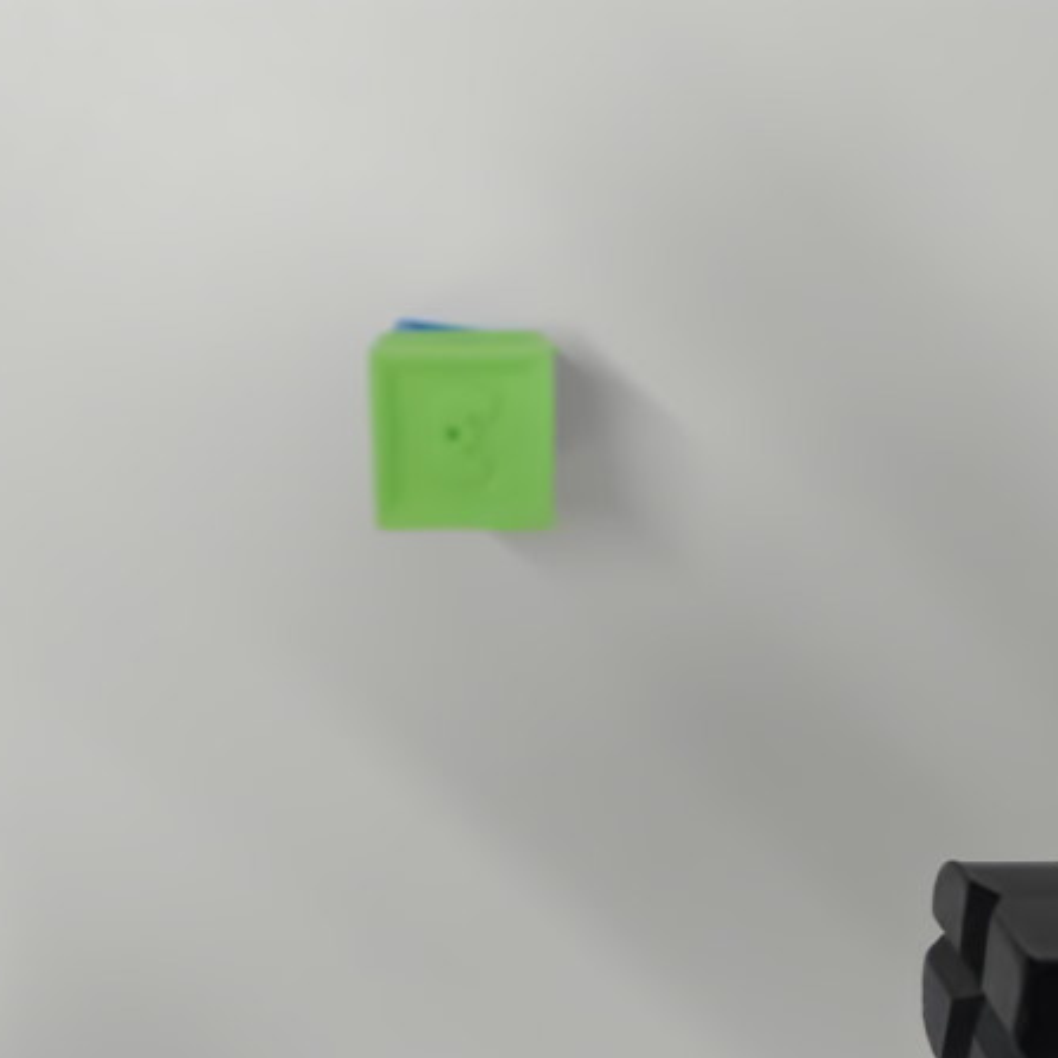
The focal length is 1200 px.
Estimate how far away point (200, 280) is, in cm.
44.7
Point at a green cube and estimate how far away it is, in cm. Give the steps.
Pixel: (465, 401)
Opposite edges: (375, 430), (552, 430)
Size in the image = 552 − 375 = 177 px
Real size ≈ 5.4 cm
Distance = focal length × real size / size in the image = 1200 × 5.4 / 177 = 36.6 cm
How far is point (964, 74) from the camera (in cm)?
42.8
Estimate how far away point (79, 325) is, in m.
0.452
